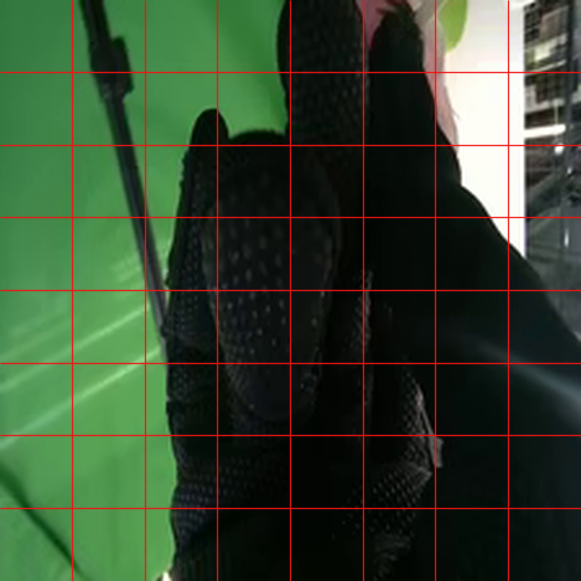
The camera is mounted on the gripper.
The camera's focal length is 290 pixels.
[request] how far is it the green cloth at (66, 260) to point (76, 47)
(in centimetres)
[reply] ~39.3 cm
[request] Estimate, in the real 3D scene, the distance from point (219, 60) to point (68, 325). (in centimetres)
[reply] ~74.4 cm
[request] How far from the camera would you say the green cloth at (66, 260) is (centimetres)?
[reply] ~99.5 cm
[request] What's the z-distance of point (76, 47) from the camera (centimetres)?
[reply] ~90.4 cm
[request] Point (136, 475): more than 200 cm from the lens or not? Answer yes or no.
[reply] no
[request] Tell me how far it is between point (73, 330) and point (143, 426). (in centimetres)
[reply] ~31.8 cm
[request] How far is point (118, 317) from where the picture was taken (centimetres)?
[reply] ~107.3 cm
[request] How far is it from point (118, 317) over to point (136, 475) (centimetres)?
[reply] ~37.7 cm
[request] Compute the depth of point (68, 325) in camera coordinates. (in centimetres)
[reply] ~102.1 cm
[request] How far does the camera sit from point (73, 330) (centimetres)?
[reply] ~102.9 cm
